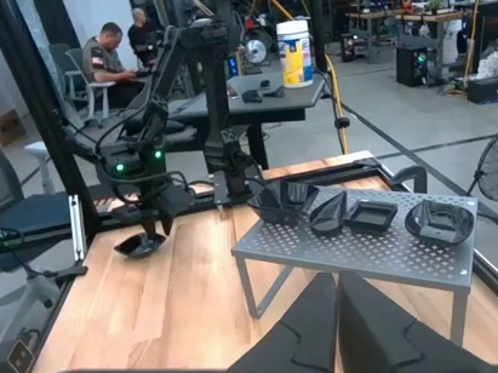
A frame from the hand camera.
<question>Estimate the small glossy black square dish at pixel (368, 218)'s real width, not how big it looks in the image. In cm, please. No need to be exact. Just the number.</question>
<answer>7</answer>
